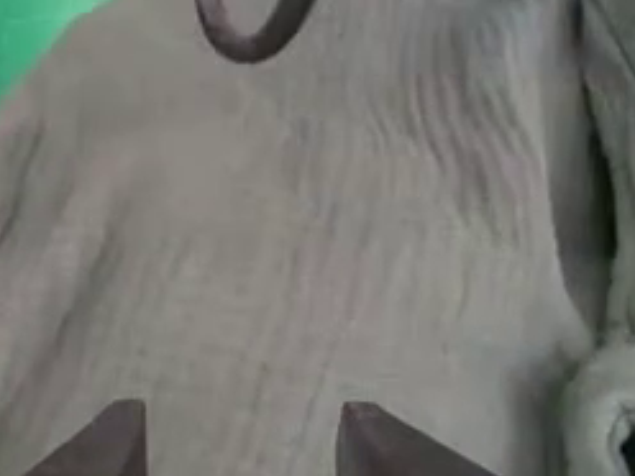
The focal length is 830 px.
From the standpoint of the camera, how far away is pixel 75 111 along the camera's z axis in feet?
0.621

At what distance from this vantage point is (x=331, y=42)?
221 mm

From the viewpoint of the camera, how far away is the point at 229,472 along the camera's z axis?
176 mm

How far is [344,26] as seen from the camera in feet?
0.729
